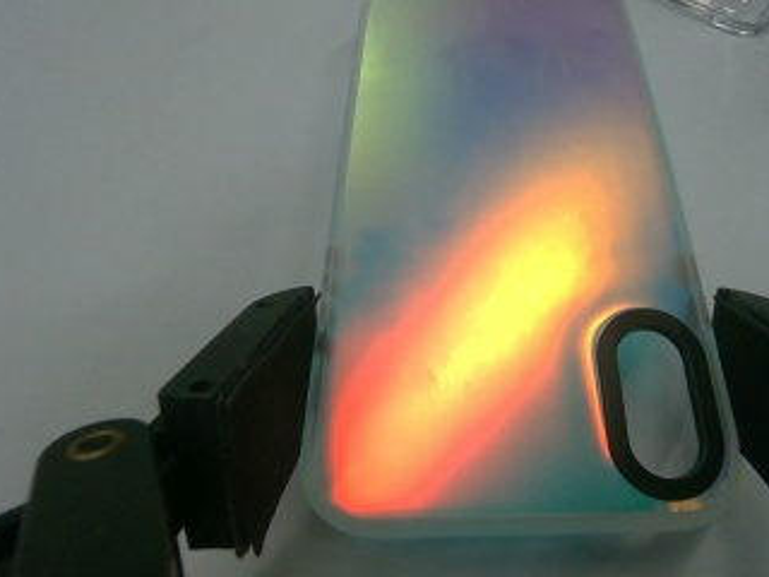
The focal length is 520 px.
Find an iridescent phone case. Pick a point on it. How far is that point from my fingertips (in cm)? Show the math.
Where the fingertips would meet: pixel (501, 323), depth ≈ 11.4 cm
Iridescent phone case: pixel (510, 275), depth ≈ 8.9 cm
Ahead = object depth - fingertip depth = 8.9 - 11.4 = -2.5 cm
Right of the fingertips ≈ -0.1 cm
Down from the fingertips ≈ -1.0 cm
Distance = √(ahead² + right² + down²) = √((-2.5)² + (-0.1)² + (-1.0)²) = 2.7 cm
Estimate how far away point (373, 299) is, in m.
0.088
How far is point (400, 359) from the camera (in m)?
0.082
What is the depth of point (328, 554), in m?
0.080
